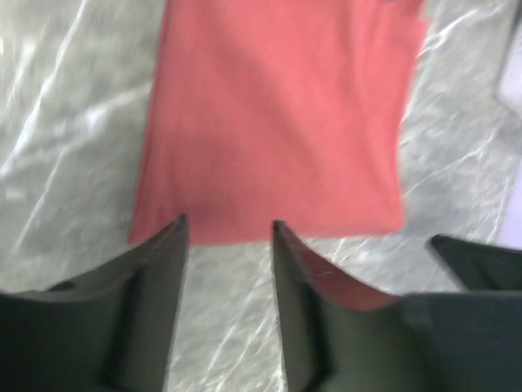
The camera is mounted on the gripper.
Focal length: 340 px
Prompt: How far sideways must you move the gripper to be aligned with the cloth at (285,70)? Answer in inches.
Response: Right by 1.4 in.

Prompt: How far forward, along the gripper's axis, is the cloth at (285,70) from the tips of the jaws? Answer in inches.
Response: Approx. 5.5 in.

